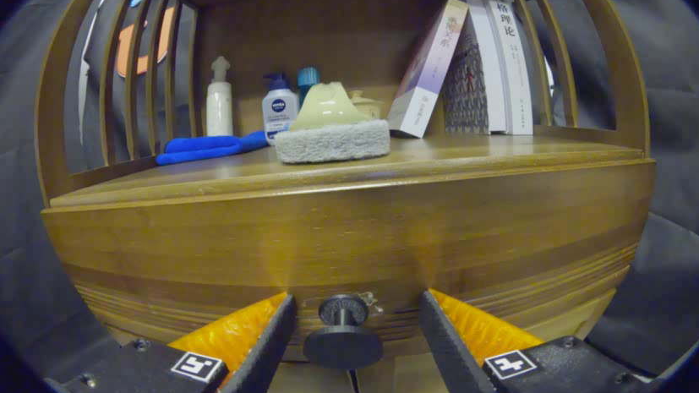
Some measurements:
[INFO] distance from the wooden cabinet near 351,220 to the blue pump near 279,108: 34.1 cm
[INFO] the point at 347,156 distance to camera: 15.4 cm
[INFO] farthest of the blue cloth near 206,149 and the small white bottle near 219,99: The small white bottle
[INFO] the teal cap near 307,78 → the drawer near 351,262 length: 36.7 cm
[INFO] distance camera to the countertop near 486,161: 12.8 cm
[INFO] the wooden cabinet near 351,220 range from camera: 13.0 cm
[INFO] range to the blue pump near 279,108: 40.2 cm
